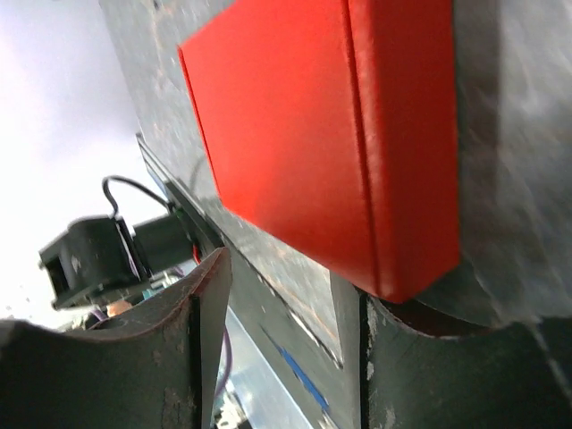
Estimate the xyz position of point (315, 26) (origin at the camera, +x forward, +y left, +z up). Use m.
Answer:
(0.074, -0.007, 0.040)

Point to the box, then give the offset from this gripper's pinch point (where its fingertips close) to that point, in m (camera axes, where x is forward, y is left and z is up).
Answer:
(304,134), offset (-0.057, -0.008, 0.040)

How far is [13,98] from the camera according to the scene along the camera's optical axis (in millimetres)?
519

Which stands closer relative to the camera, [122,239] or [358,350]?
[358,350]

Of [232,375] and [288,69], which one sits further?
[232,375]

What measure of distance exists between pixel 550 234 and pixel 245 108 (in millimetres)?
93

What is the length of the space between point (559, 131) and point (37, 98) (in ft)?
2.16

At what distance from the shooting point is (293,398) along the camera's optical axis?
31.2 centimetres

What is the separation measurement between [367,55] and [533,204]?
0.05 metres

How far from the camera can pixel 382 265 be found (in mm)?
83

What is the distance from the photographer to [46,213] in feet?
1.99

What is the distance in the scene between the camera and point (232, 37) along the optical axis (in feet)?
0.36

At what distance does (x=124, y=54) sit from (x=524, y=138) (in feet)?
1.60

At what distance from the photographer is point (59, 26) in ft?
1.68

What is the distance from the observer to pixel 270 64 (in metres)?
0.10

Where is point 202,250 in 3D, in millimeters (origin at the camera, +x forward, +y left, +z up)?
(394, 92, -40)

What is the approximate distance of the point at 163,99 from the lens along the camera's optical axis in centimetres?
34.3
